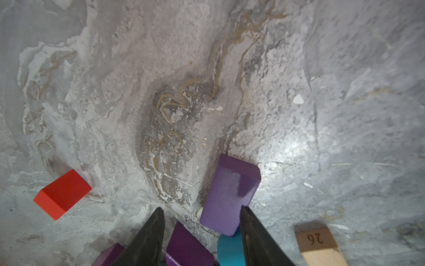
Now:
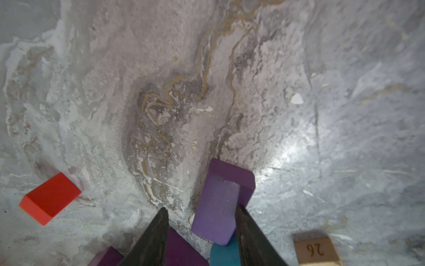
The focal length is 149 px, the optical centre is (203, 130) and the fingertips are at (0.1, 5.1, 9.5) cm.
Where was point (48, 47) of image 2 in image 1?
[72, 51]
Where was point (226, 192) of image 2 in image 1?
[234, 185]
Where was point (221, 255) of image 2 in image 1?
[227, 247]
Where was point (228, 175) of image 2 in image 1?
[235, 169]
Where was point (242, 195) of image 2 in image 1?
[248, 188]
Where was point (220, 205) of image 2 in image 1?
[228, 196]
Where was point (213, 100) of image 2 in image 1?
[223, 100]
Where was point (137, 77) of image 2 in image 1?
[154, 79]
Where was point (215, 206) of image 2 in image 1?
[223, 197]
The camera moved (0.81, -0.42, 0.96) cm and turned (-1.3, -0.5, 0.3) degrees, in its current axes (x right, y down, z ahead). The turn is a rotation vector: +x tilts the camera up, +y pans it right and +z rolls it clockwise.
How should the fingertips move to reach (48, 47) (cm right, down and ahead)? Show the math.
In image 1: (72, 51)
Lens distortion: small
Corrected for the turn = (72, 51) rotated by (1.3, 0.5, -0.3) degrees = (72, 48)
Parallax in x = 72 - 48 = 24 px
Pixels from centre = 72 - 203 = -131 px
Depth = (focal length * move right - pixels from centre * move ahead) / parallax = (149 * 0.81 - (-131) * 0.96) / 24 = (120.69 - (-125.76)) / 24 = 246.45 / 24 = 10.3 cm
Right of the camera ≈ -10.8 cm
Down from the camera ≈ -5.4 cm
Offset = (right, down, depth) - fingertips = (-10.8, -5.4, 10.3) - (0.1, 5.1, 9.5) = (-10.9, -10.5, 0.8) cm
Would closing now pinch that exact spot? no
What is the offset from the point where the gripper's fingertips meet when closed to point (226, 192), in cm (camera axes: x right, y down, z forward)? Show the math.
In image 1: (234, 185)
Lens distortion: small
Corrected for the turn = (234, 185) rotated by (1.3, 0.5, -0.3) degrees = (235, 181)
Parallax in y = 181 - 192 = -11 px
Pixels from centre = 181 - 130 = 51 px
Depth = (focal length * move down - pixels from centre * move ahead) / parallax = (149 * (-0.42) - 51 * 0.96) / (-11) = (-62.58 - 48.96) / (-11) = -111.54 / (-11) = 10.1 cm
Right of the camera ≈ 1.6 cm
Down from the camera ≈ 4.0 cm
Offset = (right, down, depth) - fingertips = (1.6, 4.0, 10.1) - (0.1, 5.1, 9.5) = (1.5, -1.1, 0.6) cm
Would closing now pinch that exact spot? maybe
